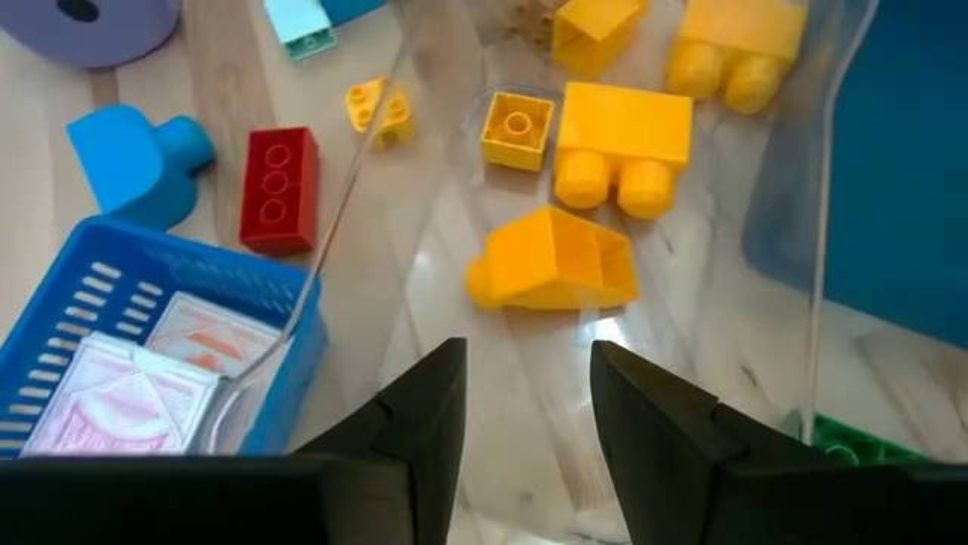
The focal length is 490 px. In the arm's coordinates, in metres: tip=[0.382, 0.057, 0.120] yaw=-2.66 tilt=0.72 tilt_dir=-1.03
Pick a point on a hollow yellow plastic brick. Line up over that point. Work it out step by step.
Hollow yellow plastic brick: pixel (552, 265)
Where the gripper would land: (521, 415)
Error right in the image ≈ 0.013 m
Error up in the image ≈ 0.052 m
Image right, in the arm's axes = (cos(yaw), sin(yaw)) = (cos(-2.66), sin(-2.66)) = (-0.886, -0.463)
Image up, in the arm's axes = (-sin(yaw), cos(yaw)) = (0.463, -0.886)
Move = error right × image right + error up × image up = 0.013 × (-0.886, -0.463) + 0.052 × (0.463, -0.886) = (0.013, -0.052) m
New position = tip + move = (0.382, 0.057) + (0.013, -0.052) = (0.395, 0.005) m
Length of the move = √(0.013² + (-0.052)²) = 0.054 m
Lined up already (within 0.02 m)? 0.054 ≥ 0.02, so no
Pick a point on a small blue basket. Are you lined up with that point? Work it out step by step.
Small blue basket: pixel (123, 265)
Where the gripper would land: (521, 415)
Error right in the image ≈ -0.183 m
Error up in the image ≈ 0.063 m
Image right, in the arm's axes = (cos(yaw), sin(yaw)) = (cos(-2.66), sin(-2.66)) = (-0.886, -0.463)
Image up, in the arm's axes = (-sin(yaw), cos(yaw)) = (0.463, -0.886)
Move = error right × image right + error up × image up = -0.183 × (-0.886, -0.463) + 0.063 × (0.463, -0.886) = (0.191, 0.029) m
New position = tip + move = (0.382, 0.057) + (0.191, 0.029) = (0.573, 0.086) m
Length of the move = √(0.191² + 0.029²) = 0.193 m
Lined up (within 0.02 m)? 0.193 ≥ 0.02, so no
